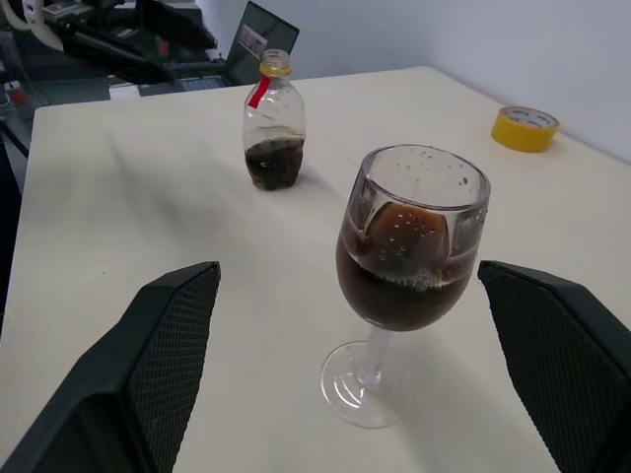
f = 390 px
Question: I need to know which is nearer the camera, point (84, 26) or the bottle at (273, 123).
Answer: Point (84, 26) is the nearer one.

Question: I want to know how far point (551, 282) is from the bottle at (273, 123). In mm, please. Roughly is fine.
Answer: It's about 373 millimetres.

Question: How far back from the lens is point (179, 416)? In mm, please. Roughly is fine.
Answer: Depth: 72 millimetres.

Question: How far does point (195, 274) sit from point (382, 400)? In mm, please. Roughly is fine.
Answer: About 239 millimetres apart.

